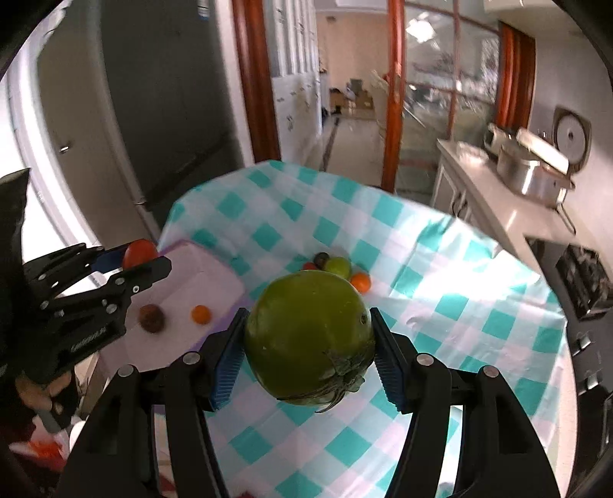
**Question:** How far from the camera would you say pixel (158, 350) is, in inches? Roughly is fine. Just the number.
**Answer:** 16

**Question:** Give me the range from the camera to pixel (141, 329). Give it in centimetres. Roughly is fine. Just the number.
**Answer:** 44

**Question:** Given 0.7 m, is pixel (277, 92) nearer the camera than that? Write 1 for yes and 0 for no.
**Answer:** 0

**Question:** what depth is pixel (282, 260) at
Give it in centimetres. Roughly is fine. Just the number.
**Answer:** 57

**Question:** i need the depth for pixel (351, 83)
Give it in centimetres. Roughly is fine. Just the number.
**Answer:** 440

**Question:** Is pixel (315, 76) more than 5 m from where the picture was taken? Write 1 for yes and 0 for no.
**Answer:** 0

